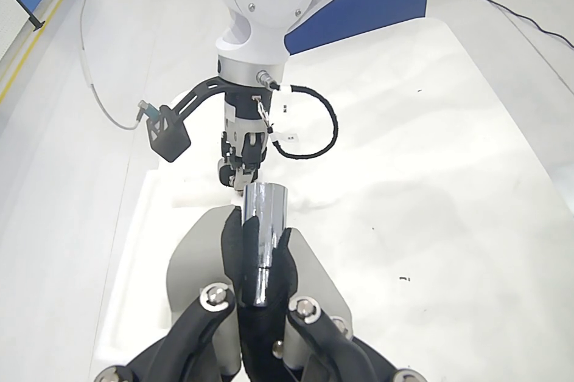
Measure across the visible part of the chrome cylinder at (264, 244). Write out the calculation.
True size: about 5.0 cm
Edges: (264, 183), (264, 306)
Size in the image = 306 - 183 = 123 px
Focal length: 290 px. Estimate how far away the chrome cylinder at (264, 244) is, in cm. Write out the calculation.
Depth = focal length * true size / size in the image = 290 * 5.0 / 123 = 11.8 cm
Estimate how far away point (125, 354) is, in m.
0.377
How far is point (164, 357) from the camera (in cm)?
7.4
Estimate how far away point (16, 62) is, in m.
2.930
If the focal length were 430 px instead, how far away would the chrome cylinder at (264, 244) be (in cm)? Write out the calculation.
Depth = focal length * true size / size in the image = 430 * 5.0 / 123 = 17.5 cm
